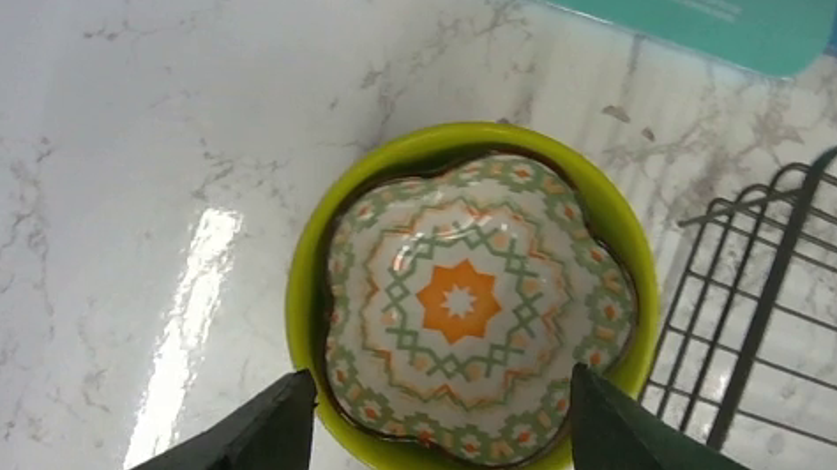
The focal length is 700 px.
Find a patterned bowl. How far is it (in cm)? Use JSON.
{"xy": [470, 262], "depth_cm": 24.2}
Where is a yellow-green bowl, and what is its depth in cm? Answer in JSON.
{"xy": [428, 151], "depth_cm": 21.8}
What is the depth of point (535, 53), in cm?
35.6
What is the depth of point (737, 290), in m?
0.39
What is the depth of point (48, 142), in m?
0.31
